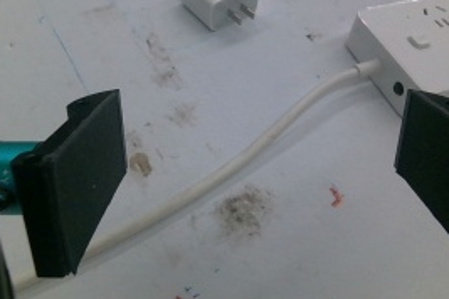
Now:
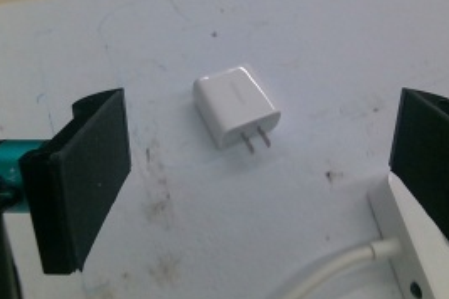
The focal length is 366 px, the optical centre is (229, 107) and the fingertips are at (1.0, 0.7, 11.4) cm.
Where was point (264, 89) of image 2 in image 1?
out of view
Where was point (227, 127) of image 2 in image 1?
[213, 2]
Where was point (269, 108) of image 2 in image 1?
out of view
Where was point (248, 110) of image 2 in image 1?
out of view
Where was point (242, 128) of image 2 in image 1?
[227, 3]
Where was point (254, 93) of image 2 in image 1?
out of view
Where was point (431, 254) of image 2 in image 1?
[413, 63]
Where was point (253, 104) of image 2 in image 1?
out of view
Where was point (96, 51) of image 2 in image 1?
out of view
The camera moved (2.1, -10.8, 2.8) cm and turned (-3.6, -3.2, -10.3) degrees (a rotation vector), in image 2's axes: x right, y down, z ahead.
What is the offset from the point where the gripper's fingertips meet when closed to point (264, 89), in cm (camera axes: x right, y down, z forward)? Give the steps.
Match in image 1: out of view, so can't triangulate
Depth ~ 25.8 cm
Right of the camera = (x - centre x) * depth / focal length = (264 - 229) * 25.8 / 366 = 2.5 cm
Down from the camera = (y - centre y) * depth / focal length = (89 - 107) * 25.8 / 366 = -1.3 cm
Offset = (right, down, depth) - fingertips = (2.5, -1.3, 25.8) - (1.0, 0.7, 11.4) = (1.5, -2.0, 14.4) cm
Would the fingertips close on that exact spot? no
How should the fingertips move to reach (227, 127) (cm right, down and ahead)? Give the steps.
Match in image 1: (213, 2)
Lens distortion: small
Corrected for the turn = (213, 2) rotated by (3.6, 3.2, 10.3) degrees = (255, -23)
Parallax in y = -23 - 127 = -150 px
Pixels from centre = -23 - 107 = -130 px
Depth = (focal length * move down - pixels from centre * move ahead) / parallax = (366 * (-10.8) - (-130) * 2.8) / (-150) = (-3952.8 - (-364)) / (-150) = -3588.8 / (-150) = 23.9 cm
Right of the camera = (x - centre x) * depth / focal length = (227 - 229) * 23.9 / 366 = -0.1 cm
Down from the camera = (y - centre y) * depth / focal length = (127 - 107) * 23.9 / 366 = 1.3 cm
Offset = (right, down, depth) - fingertips = (-0.1, 1.3, 23.9) - (1.0, 0.7, 11.4) = (-1.1, 0.6, 12.5) cm
Would the fingertips close on that exact spot? no
